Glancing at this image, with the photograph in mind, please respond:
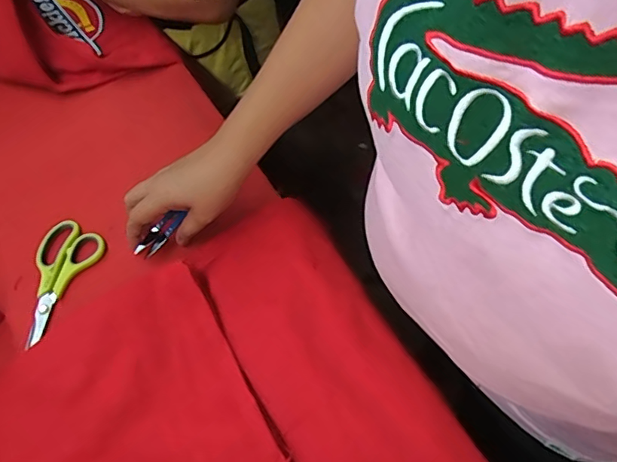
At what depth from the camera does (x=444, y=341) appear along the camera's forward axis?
0.398 m

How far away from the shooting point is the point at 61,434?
433mm

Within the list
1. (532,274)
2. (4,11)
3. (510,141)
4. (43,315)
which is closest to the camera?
(510,141)

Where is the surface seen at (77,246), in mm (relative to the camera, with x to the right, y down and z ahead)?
(-267, 18, 566)

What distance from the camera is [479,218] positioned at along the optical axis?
0.819 feet

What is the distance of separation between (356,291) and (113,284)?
0.838ft

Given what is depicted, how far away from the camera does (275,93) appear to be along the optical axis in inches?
19.14

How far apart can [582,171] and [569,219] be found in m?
0.021

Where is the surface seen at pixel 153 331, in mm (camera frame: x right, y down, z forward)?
(-153, 98, 491)

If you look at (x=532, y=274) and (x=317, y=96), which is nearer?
(x=532, y=274)

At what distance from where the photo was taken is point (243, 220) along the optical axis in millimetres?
572

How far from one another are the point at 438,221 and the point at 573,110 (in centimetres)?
10.2

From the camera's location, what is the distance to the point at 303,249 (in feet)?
1.800

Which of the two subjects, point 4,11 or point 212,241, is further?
point 4,11

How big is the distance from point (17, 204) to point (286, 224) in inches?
13.10

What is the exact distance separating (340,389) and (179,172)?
10.44 inches

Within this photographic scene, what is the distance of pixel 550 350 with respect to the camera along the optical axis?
277 mm

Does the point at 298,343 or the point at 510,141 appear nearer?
the point at 510,141

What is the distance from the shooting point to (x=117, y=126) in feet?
2.168

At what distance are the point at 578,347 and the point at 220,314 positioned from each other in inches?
13.13

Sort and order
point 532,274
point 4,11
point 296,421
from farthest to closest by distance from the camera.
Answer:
point 4,11 → point 296,421 → point 532,274

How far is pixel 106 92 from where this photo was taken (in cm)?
69.0

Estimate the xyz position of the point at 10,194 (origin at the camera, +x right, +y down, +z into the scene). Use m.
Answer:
(-0.370, -0.045, 0.599)
